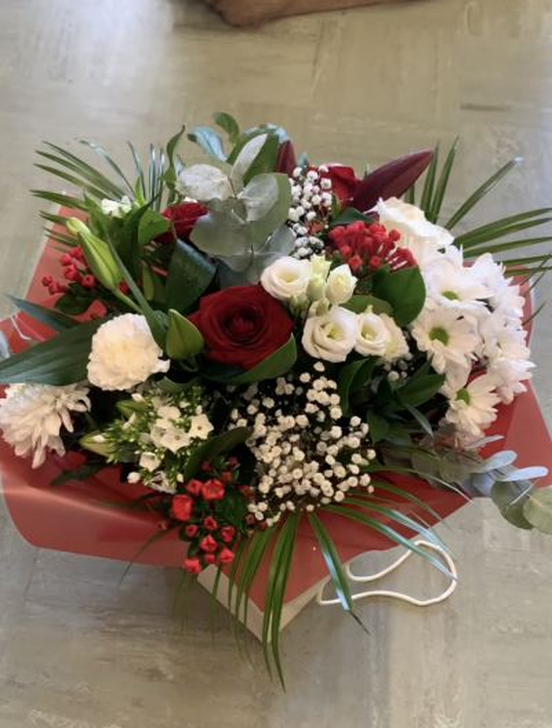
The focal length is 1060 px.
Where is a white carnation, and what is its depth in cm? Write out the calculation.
Location: (124, 353)
Edges: (95, 385), (148, 326)
Size in the image = sqrt((148 - 95)^2 + (385 - 326)^2) = 79 px
True size: about 5.6 cm
Depth = focal length * true size / size in the image = 1060 * 5.6 / 79 = 75.1 cm
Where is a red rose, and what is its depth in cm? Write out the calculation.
Location: (242, 326)
Edges: (188, 317), (290, 331)
Size in the image = sqrt((290 - 188)^2 + (331 - 317)^2) = 103 px
True size: about 7.3 cm
Depth = focal length * true size / size in the image = 1060 * 7.3 / 103 = 75.1 cm
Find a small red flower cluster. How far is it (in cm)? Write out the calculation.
Location: (206, 521)
Edges: (206, 463), (206, 565)
Size in the image = 565 - 463 = 102 px
True size: about 7.6 cm
Depth = focal length * true size / size in the image = 1060 * 7.6 / 102 = 79.0 cm
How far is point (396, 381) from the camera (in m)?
0.815
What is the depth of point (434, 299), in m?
0.794
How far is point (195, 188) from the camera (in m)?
0.751
